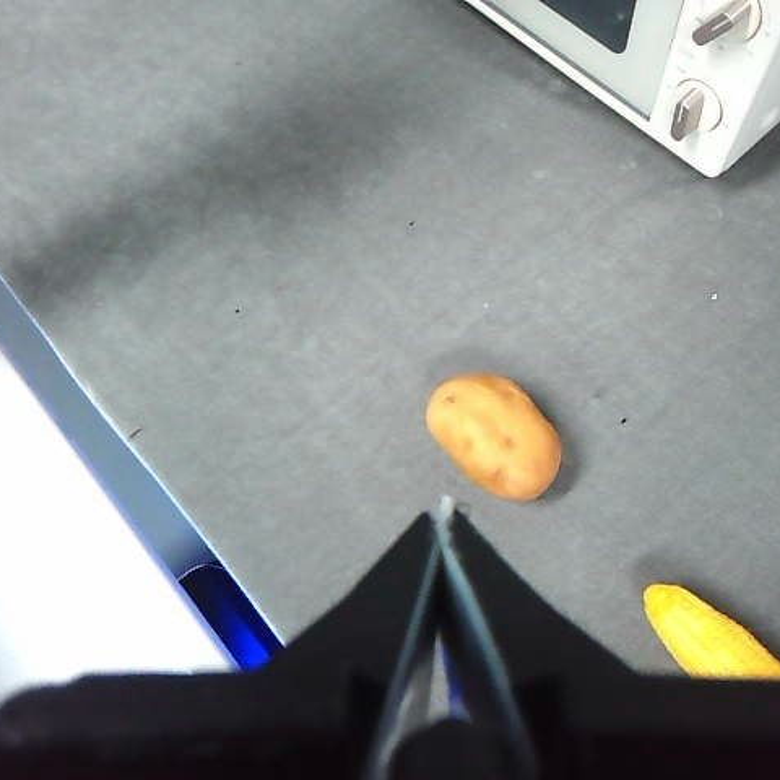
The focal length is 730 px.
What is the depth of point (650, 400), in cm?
49.2
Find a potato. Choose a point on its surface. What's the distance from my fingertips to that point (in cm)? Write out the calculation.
Where the fingertips would meet: at (443, 528), depth ≈ 13.4 cm
Potato: at (483, 418), depth ≈ 43.6 cm
Forward = object depth - fingertip depth = 43.6 - 13.4 = 30.2 cm
Right of the fingertips ≈ 2.4 cm
Down from the fingertips ≈ -0.7 cm
Total distance = sqrt(forward^2 + right^2 + down^2) = sqrt(30.2^2 + 2.4^2 + (-0.7)^2) = 30.3 cm
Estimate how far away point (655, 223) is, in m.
0.542
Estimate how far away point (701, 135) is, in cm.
49.7
